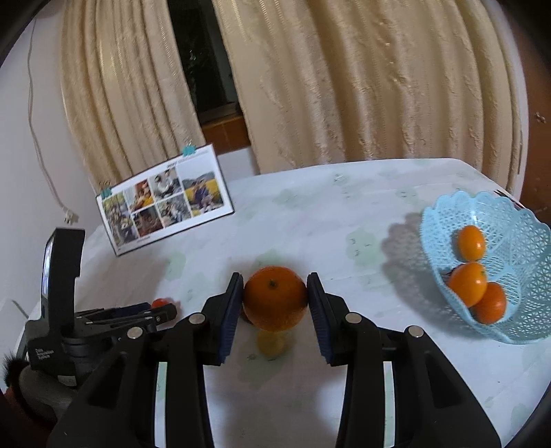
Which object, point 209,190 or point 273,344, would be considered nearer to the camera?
point 273,344

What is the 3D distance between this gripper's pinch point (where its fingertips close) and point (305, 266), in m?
0.121

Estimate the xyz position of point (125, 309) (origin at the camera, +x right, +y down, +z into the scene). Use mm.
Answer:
(-177, 101, 195)

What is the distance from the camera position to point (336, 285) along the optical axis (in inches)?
8.20

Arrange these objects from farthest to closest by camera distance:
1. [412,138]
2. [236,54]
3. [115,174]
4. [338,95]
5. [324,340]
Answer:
1. [115,174]
2. [338,95]
3. [412,138]
4. [236,54]
5. [324,340]

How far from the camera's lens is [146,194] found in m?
0.367

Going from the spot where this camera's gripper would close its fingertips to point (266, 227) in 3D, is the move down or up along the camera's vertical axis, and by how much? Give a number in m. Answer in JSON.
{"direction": "up", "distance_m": 0.034}

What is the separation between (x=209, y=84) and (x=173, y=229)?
71.3cm

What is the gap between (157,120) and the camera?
21.66 inches

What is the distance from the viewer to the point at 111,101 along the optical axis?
51.3 cm

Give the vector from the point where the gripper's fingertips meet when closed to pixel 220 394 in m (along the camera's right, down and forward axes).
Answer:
(-0.045, 0.105, 0.004)

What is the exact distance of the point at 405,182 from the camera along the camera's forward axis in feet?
1.153

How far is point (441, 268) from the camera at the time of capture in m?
0.162

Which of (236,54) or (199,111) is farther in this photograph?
(199,111)

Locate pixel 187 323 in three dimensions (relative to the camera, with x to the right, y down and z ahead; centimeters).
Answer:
(-3.3, 3.8, 7.2)

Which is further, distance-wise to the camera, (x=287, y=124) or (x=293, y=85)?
(x=287, y=124)

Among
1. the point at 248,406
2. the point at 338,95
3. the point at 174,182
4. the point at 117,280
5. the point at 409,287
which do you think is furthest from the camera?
the point at 338,95

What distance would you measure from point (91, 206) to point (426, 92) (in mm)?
1487

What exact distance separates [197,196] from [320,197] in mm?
230

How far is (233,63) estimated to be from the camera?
1.517 feet

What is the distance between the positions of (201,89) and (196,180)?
25.27 inches

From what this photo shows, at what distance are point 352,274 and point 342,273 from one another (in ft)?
0.036

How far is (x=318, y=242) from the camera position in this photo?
274 millimetres

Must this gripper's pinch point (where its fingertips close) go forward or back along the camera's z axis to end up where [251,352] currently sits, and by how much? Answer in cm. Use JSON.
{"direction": "forward", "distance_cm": 3.7}

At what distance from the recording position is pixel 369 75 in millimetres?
506

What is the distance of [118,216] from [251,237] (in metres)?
0.301

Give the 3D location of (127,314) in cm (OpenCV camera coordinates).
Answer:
(-17.2, 10.5, 19.1)
